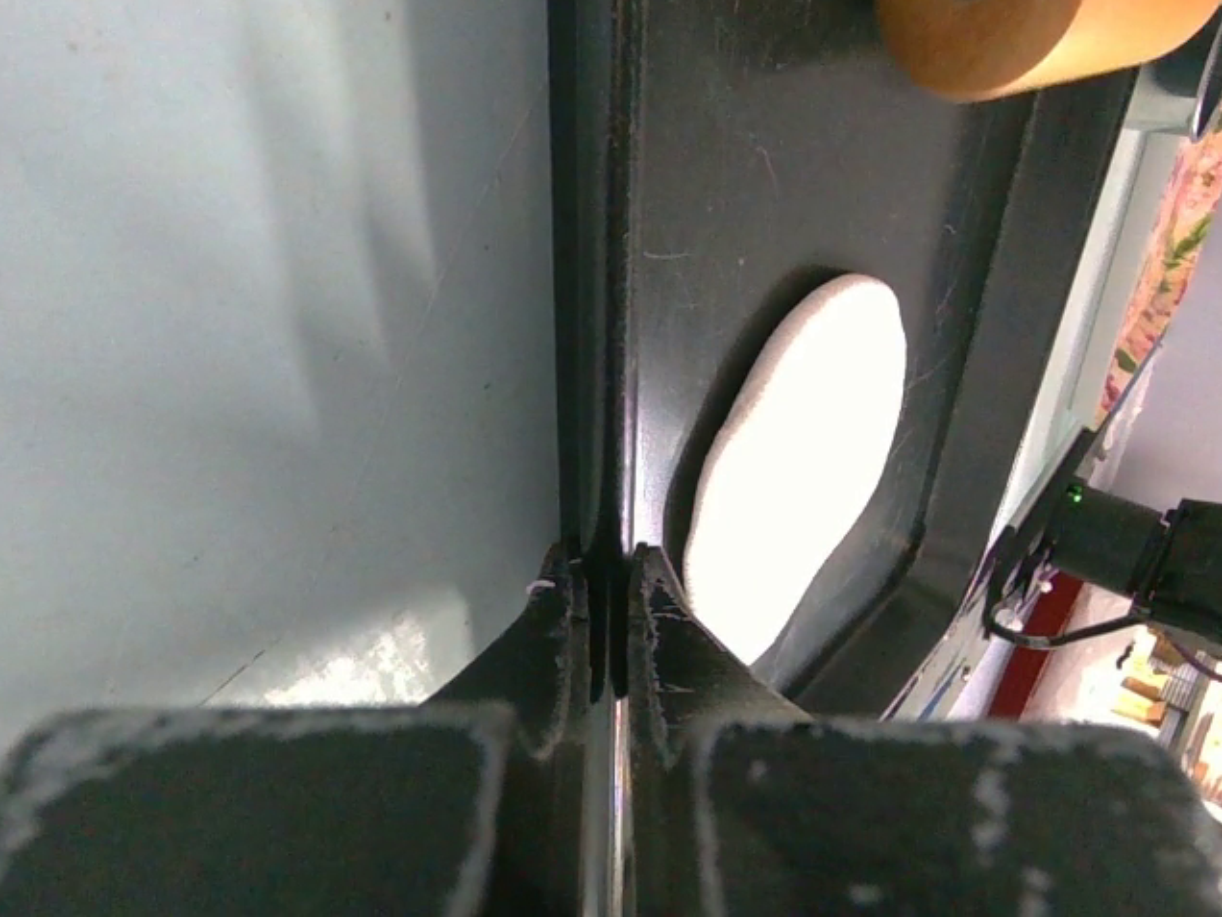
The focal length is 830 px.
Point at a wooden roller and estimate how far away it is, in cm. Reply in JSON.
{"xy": [982, 47], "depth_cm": 15.3}
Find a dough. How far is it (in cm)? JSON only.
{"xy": [802, 445], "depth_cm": 20.7}
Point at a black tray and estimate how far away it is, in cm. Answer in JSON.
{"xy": [769, 172], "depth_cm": 15.9}
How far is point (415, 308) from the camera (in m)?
0.11
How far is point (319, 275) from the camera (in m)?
0.10
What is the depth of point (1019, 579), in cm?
55.9
